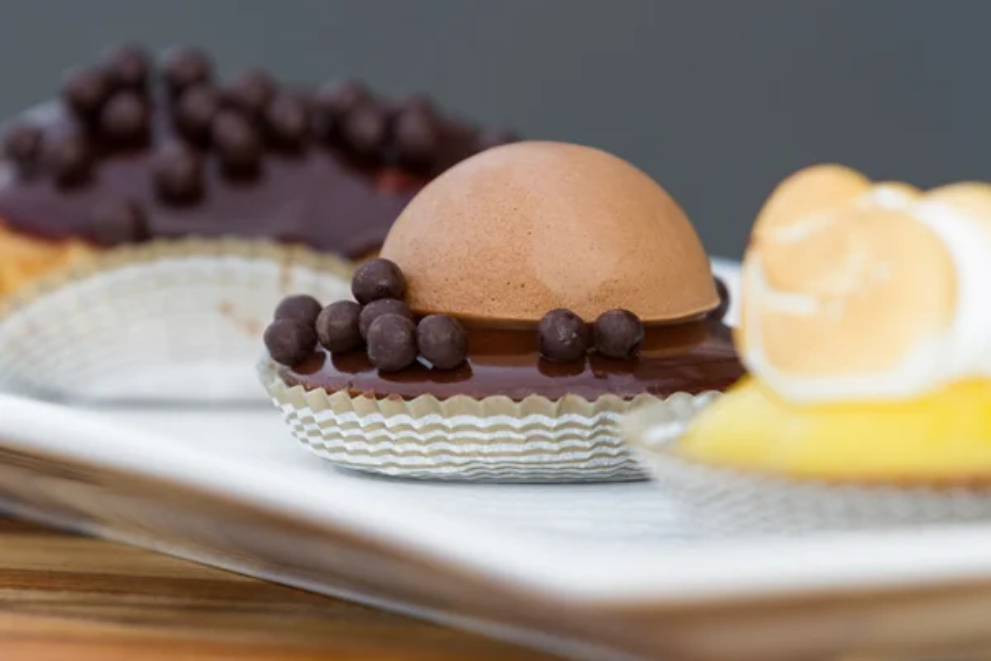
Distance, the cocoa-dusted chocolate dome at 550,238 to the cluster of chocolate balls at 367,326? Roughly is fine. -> 3 centimetres
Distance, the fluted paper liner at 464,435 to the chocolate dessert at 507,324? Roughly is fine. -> 2 centimetres
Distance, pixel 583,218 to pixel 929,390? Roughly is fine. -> 8 centimetres
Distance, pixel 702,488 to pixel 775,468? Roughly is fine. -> 1 centimetre
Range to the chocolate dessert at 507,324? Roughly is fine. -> 33 centimetres
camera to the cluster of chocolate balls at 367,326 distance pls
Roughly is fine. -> 33 centimetres
